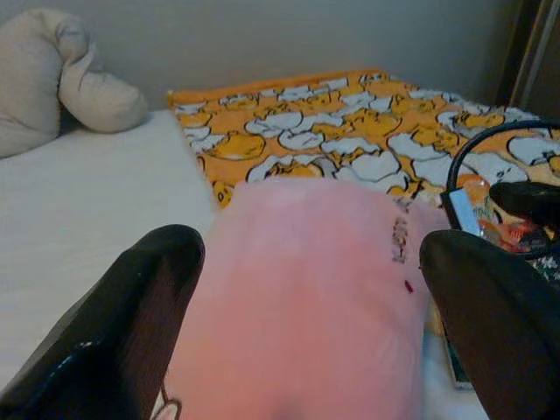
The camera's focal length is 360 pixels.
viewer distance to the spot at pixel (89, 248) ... 54.3 cm.
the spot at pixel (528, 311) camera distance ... 6.2 cm.
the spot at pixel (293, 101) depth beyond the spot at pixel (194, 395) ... 86.0 cm.
